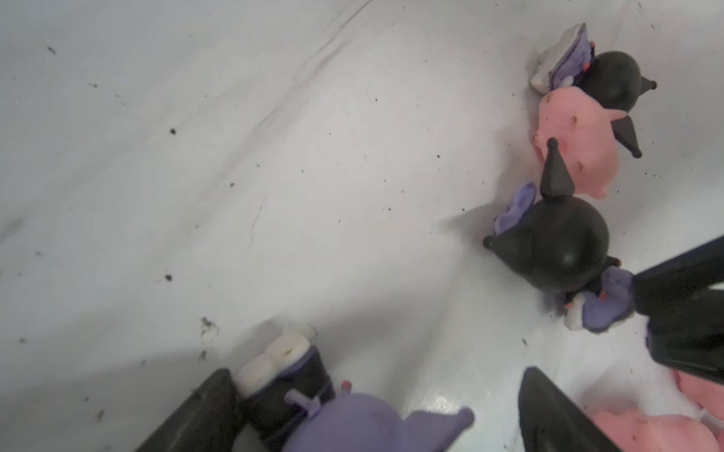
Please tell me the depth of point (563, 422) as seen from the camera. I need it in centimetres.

Approx. 7.6 cm

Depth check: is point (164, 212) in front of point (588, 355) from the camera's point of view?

Yes

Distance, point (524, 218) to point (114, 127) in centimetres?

Approx. 14.2 cm

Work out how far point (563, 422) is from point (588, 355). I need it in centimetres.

Approx. 9.9 cm

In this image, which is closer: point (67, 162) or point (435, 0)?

Point (67, 162)

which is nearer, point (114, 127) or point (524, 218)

Point (114, 127)

